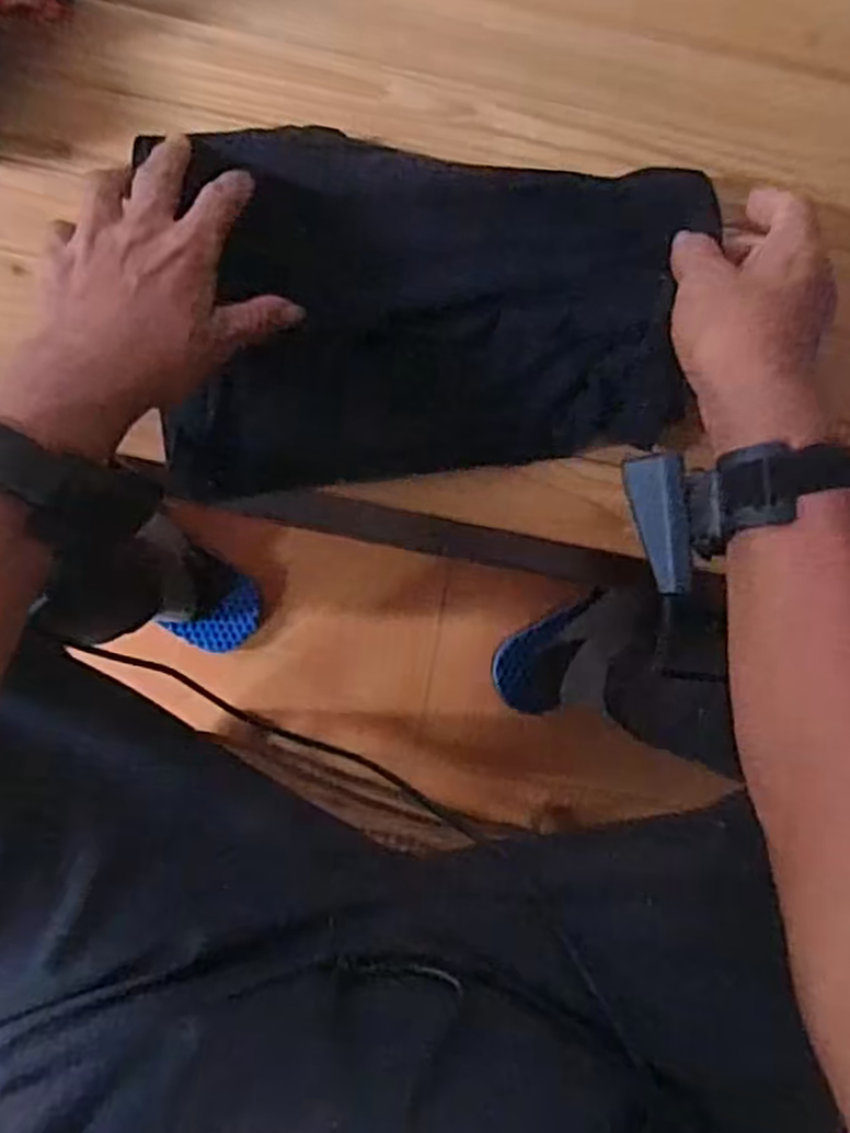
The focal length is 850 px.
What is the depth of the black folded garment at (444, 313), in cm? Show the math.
Endpoints: (179, 210), (719, 210)
Actual size: about 29.7 cm
Apparent size = 719 - 179 = 540 px
Depth = focal length * actual size / apparent size = 850 * 29.7 / 540 = 46.8 cm
